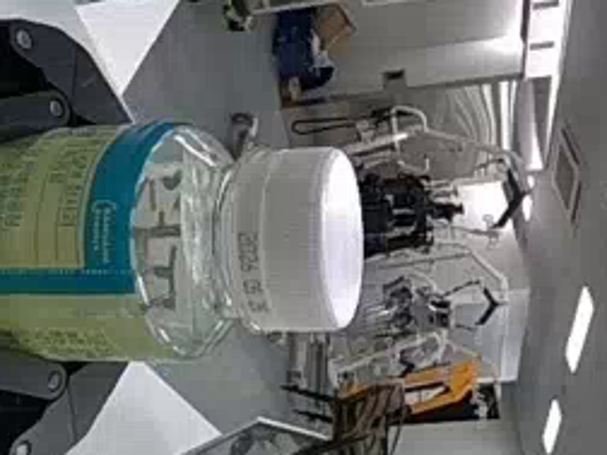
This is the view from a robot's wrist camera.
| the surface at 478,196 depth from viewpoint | 506.5 centimeters. |
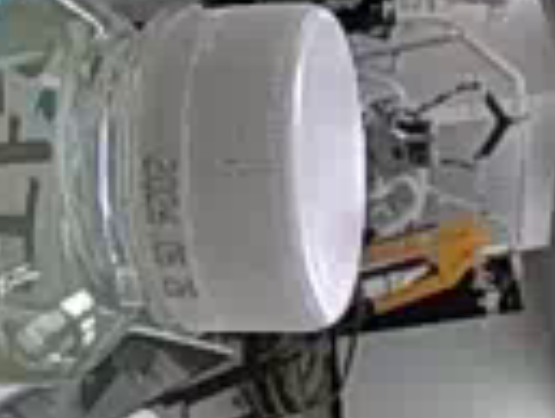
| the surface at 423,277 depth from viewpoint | 599.6 centimeters. |
